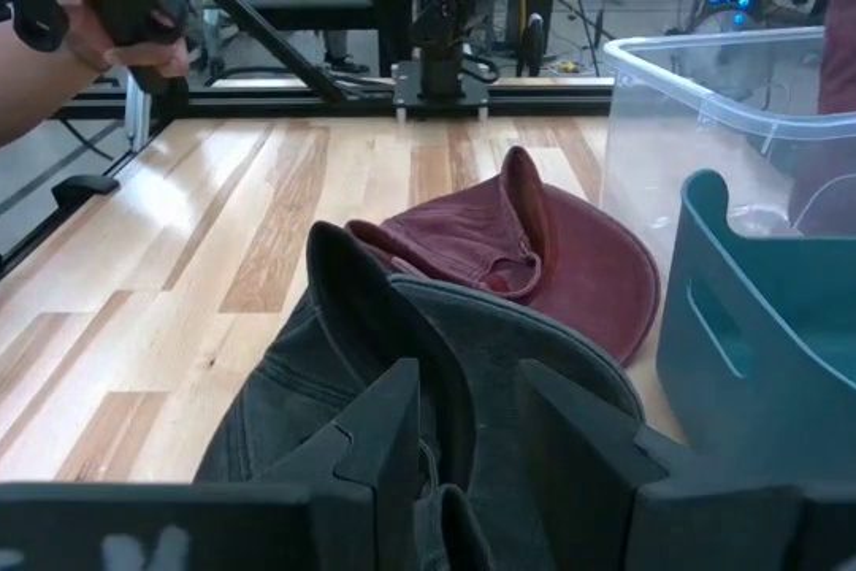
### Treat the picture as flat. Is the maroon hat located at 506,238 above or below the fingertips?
Above

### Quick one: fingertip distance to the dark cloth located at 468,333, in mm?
Approx. 131mm

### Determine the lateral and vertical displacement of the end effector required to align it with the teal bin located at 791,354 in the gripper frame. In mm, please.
Right 117mm; down 26mm

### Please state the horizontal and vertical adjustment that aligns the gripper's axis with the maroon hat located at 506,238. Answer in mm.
Right 58mm; down 50mm

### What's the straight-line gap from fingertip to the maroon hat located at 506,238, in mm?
Approx. 312mm

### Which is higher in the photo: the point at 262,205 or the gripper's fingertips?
The point at 262,205

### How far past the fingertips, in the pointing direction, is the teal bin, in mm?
Approx. 60mm

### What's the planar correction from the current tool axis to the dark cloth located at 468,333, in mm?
Right 12mm; down 47mm

